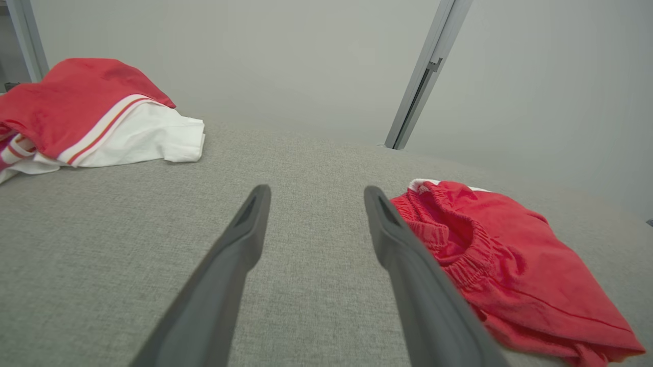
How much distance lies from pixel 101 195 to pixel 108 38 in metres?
0.634

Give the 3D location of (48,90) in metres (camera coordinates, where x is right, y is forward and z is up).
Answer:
(-0.289, 0.243, 0.089)

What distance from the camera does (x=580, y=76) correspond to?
2.017 feet

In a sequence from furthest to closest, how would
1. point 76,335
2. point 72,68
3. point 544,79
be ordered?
point 544,79 → point 72,68 → point 76,335

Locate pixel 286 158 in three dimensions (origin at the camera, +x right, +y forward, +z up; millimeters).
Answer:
(-50, 318, 22)

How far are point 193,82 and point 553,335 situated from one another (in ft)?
2.602

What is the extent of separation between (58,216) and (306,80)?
562mm

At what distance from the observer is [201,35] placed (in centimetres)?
59.2

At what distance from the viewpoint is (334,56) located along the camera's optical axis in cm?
61.2

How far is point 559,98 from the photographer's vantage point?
649 mm

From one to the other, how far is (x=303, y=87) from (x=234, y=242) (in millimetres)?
636

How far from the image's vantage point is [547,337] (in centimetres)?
16.5

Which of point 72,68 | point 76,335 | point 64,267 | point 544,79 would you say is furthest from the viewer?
point 544,79

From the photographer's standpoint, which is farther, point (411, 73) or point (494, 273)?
point (411, 73)

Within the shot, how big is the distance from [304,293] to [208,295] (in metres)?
0.132

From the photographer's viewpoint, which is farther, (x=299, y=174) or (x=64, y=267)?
(x=299, y=174)

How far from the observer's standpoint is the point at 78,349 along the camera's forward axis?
12.7 cm

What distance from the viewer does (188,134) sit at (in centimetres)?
27.7

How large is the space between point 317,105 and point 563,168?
2.645 feet

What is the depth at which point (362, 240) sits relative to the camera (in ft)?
0.742

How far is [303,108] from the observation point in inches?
27.05

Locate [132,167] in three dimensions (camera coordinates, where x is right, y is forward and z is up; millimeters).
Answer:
(-195, 247, 8)

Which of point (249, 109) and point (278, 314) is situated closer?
point (278, 314)
